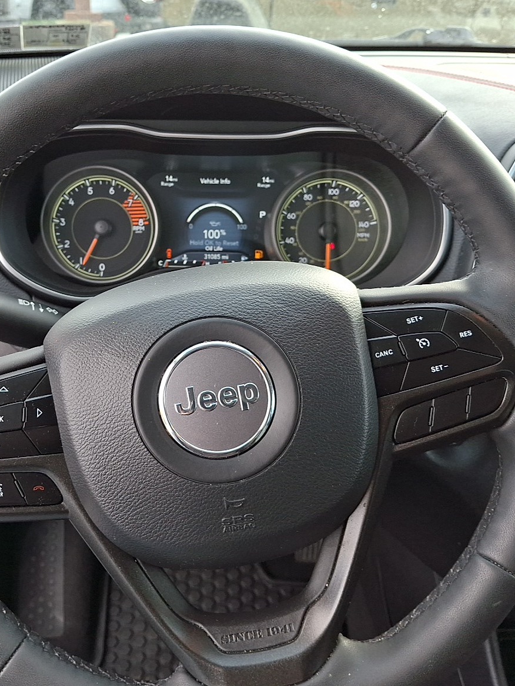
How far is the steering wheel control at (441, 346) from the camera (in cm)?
37.5
